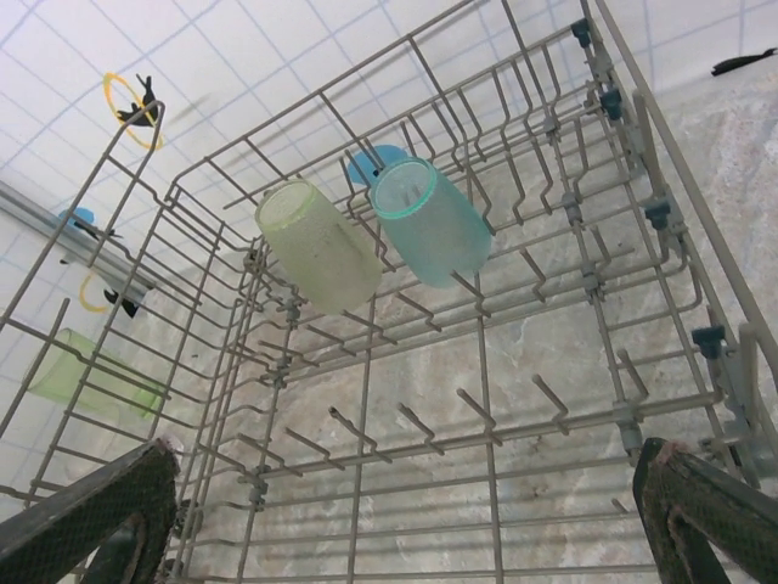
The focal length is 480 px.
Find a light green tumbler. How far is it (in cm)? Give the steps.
Position in the image: (328, 258)
Opposite edges: (265, 197), (368, 299)
Apparent size = sqrt((368 - 265)^2 + (299 - 197)^2) = 145 px
Actual size: about 13.3 cm
Distance = focal length * actual size / apparent size = 480 * 13.3 / 145 = 44.0 cm
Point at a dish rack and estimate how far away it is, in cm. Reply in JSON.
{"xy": [428, 434], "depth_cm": 38.6}
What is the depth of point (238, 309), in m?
0.653
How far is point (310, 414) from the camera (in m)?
0.475
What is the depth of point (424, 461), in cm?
37.8
